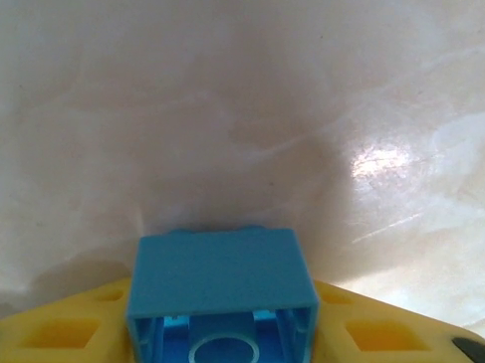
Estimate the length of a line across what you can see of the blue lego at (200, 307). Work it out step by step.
Actual size ≈ 3.2 cm
Edge pixels: (127, 307), (317, 307)
Size in the image = 317 − 127 = 190 px
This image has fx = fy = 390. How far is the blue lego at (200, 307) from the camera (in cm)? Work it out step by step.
Depth = focal length × actual size ÷ size in the image = 390 × 3.2 ÷ 190 = 6.6 cm
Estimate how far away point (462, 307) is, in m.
0.103
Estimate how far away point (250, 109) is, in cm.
7.2
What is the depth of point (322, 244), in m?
0.089
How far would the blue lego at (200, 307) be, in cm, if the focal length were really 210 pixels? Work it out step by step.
Depth = focal length × actual size ÷ size in the image = 210 × 3.2 ÷ 190 = 3.5 cm
